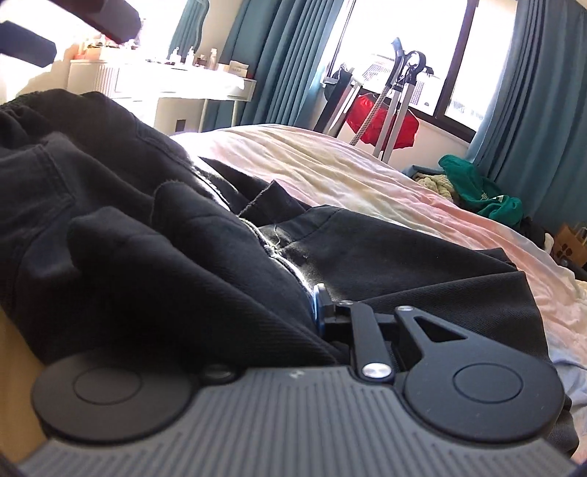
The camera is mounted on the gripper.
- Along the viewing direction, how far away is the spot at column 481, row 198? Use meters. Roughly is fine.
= 1.3
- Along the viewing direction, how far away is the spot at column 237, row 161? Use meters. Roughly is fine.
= 0.4
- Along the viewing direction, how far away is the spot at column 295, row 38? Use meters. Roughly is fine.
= 1.6
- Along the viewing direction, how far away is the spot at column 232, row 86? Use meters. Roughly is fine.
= 1.5
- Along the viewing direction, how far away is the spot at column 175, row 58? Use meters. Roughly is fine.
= 1.3
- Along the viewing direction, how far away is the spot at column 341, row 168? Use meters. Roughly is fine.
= 0.5
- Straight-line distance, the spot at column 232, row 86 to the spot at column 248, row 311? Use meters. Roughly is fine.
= 1.7
